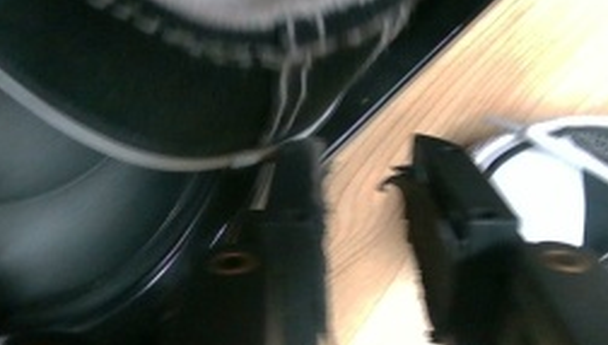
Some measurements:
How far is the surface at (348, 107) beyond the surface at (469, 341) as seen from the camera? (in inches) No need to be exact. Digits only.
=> 6
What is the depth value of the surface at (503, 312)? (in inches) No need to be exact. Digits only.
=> 3
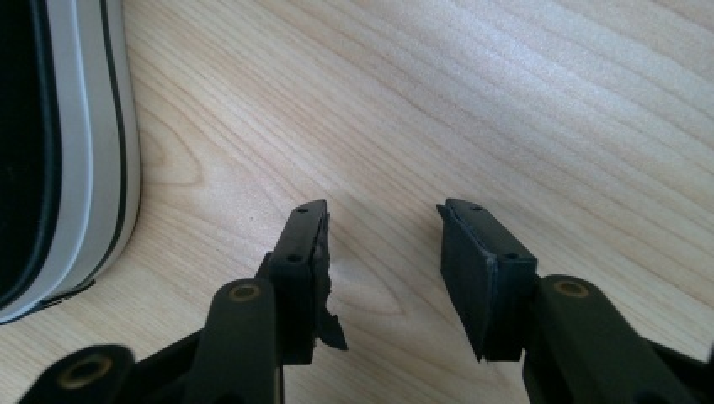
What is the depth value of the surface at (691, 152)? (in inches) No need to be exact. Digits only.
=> 4
